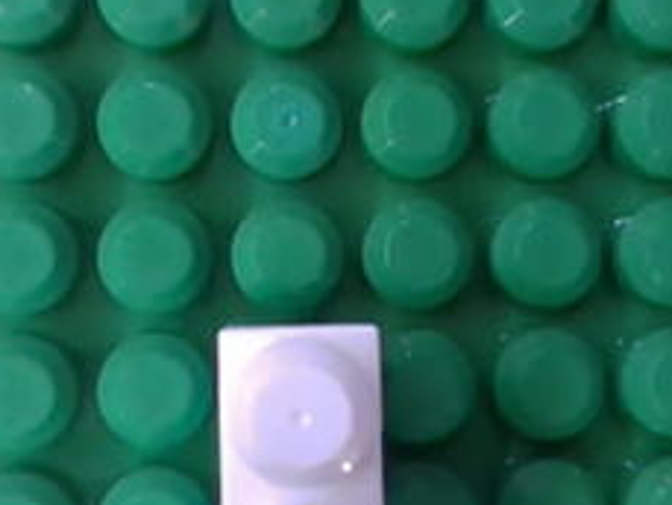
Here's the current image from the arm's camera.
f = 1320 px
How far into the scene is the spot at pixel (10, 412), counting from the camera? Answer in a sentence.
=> The spot at pixel (10, 412) appears at a camera distance of 10 in.
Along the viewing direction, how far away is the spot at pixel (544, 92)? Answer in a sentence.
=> In camera coordinates, the spot at pixel (544, 92) has a depth of 10 in.
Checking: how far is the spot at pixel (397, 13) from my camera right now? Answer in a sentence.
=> Looking through the camera, the spot at pixel (397, 13) is about 10 in away.
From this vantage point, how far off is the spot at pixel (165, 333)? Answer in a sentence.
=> In camera coordinates, the spot at pixel (165, 333) has a depth of 10 in.
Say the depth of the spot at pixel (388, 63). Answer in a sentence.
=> The scene depth at the spot at pixel (388, 63) is 11 in.
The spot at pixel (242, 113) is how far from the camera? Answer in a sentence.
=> From the look of it, the spot at pixel (242, 113) is 10 in from the camera.
